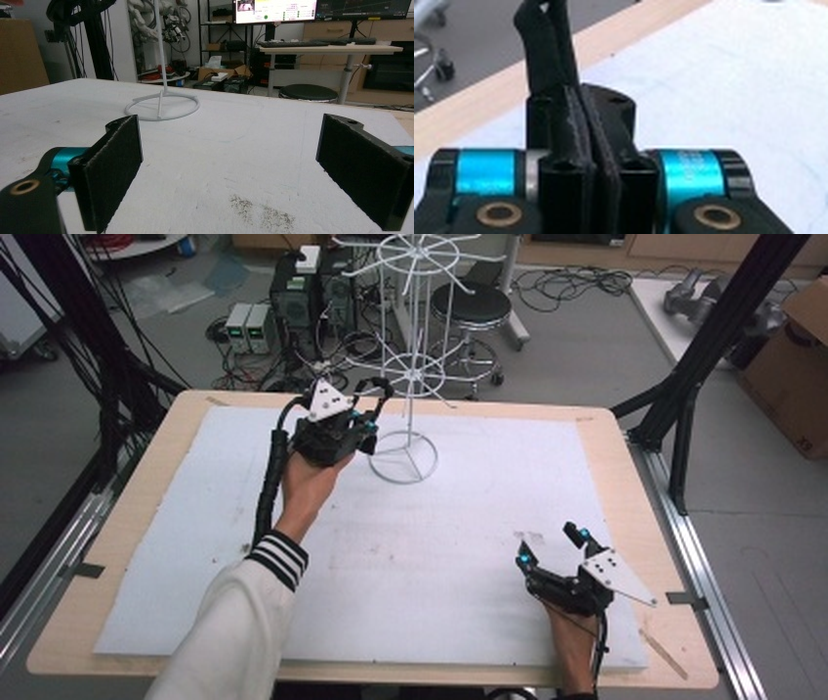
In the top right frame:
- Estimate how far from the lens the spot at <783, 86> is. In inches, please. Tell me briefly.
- 17.0 inches from the camera.
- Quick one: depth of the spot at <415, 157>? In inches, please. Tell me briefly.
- Its depth is about 14.9 inches.
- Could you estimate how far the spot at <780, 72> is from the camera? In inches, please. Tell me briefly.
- About 17.6 inches from the camera.
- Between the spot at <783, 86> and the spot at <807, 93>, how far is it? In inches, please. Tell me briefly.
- Best guess: 0.7 inches.
